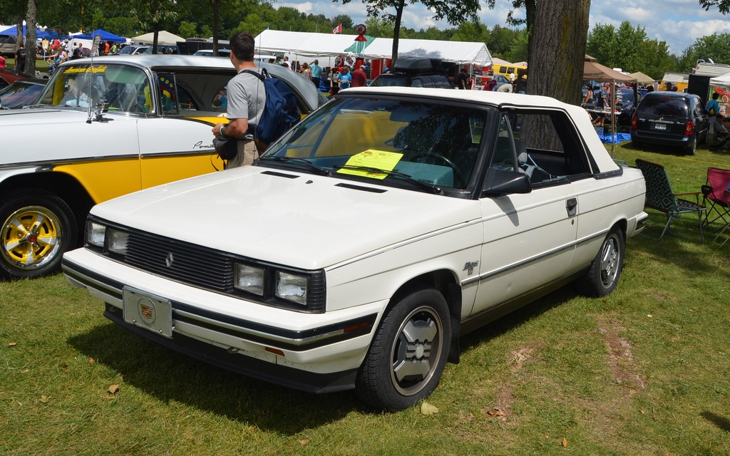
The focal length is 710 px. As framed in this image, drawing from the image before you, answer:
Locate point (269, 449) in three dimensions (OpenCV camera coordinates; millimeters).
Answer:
(-472, 1098, 3498)

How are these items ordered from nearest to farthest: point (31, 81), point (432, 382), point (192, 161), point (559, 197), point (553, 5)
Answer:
point (432, 382) → point (559, 197) → point (192, 161) → point (553, 5) → point (31, 81)

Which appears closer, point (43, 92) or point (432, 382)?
point (432, 382)

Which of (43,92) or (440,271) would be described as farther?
(43,92)

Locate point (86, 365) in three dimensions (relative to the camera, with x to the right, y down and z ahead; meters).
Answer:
(-1.69, 0.84, 4.28)

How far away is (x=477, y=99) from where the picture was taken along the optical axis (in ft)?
15.3

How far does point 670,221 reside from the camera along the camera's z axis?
9.59m

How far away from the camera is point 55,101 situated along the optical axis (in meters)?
6.88

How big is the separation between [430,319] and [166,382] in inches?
62.3

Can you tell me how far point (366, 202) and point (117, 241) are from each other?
141cm

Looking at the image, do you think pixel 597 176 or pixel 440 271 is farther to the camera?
pixel 597 176

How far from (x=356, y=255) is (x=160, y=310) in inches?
40.1

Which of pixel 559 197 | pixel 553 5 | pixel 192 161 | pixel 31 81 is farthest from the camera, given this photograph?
pixel 31 81

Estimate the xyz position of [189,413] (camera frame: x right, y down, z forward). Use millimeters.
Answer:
(-941, 994, 3777)

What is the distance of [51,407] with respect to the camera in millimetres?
3781

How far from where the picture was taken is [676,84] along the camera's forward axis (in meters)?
48.1

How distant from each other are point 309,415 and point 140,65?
4169 millimetres

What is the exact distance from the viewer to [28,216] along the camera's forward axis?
230 inches

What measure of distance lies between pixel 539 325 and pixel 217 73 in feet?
14.3

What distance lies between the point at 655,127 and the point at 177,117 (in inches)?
650

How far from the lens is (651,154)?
19156 mm

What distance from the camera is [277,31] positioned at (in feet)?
137

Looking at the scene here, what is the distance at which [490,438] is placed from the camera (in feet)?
12.4
